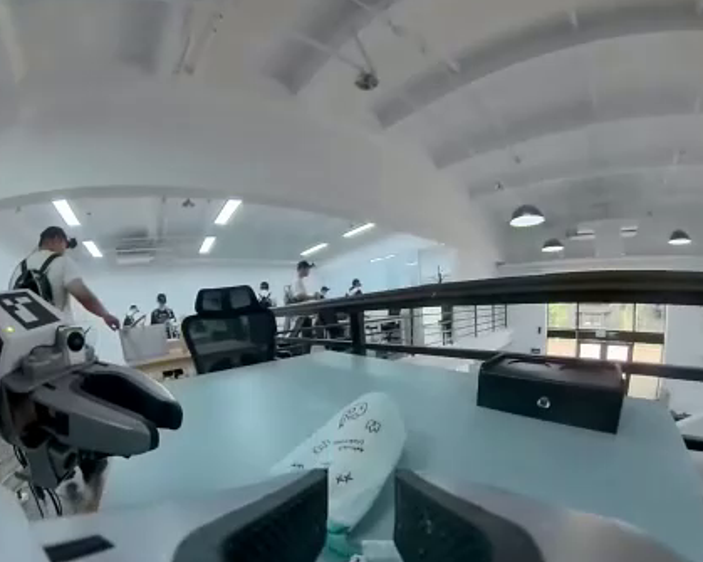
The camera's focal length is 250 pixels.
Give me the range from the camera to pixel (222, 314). 133.9 cm
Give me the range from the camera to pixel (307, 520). 6.4 cm
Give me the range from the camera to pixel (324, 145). 337.4 cm
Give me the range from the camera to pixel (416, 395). 50.3 cm
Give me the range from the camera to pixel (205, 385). 68.1 cm
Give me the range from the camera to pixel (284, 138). 303.6 cm
